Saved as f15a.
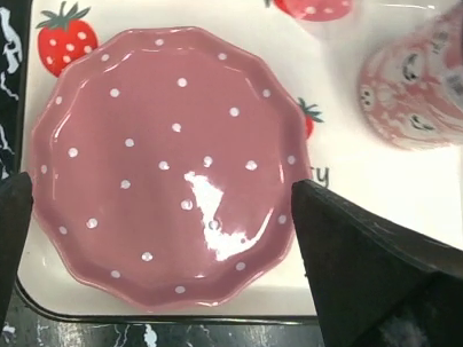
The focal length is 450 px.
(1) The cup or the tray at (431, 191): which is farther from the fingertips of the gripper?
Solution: tray
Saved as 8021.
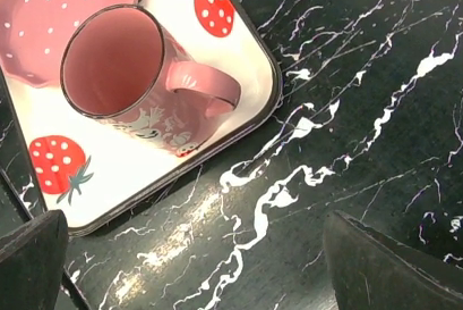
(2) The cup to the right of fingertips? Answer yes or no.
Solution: no
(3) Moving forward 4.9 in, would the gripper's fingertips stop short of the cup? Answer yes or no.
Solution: yes
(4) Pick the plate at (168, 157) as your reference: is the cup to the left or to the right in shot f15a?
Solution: right
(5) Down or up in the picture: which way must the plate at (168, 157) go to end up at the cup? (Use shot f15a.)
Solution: up
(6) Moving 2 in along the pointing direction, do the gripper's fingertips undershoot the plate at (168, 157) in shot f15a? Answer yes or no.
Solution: yes
